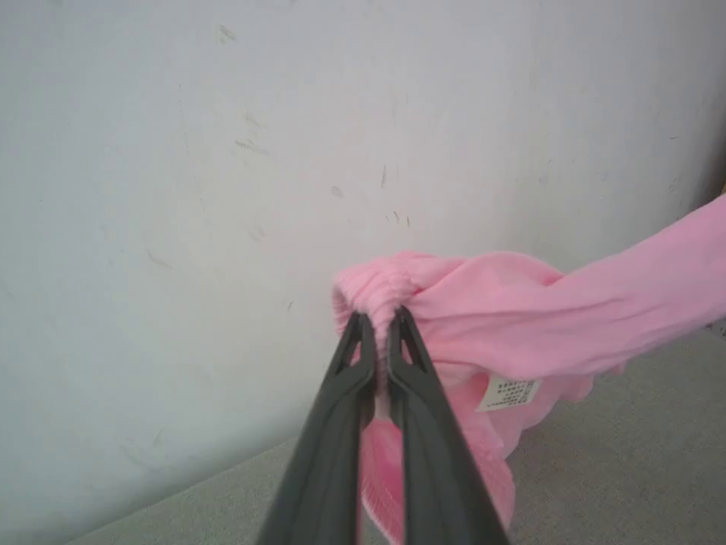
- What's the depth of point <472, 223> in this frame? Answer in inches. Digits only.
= 20.2
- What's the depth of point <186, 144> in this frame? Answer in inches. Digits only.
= 12.8
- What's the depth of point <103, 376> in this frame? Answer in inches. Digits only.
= 15.7
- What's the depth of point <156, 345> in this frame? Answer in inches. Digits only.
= 16.0
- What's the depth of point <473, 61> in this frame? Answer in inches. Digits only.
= 15.7
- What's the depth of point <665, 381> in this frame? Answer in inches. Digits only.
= 16.0
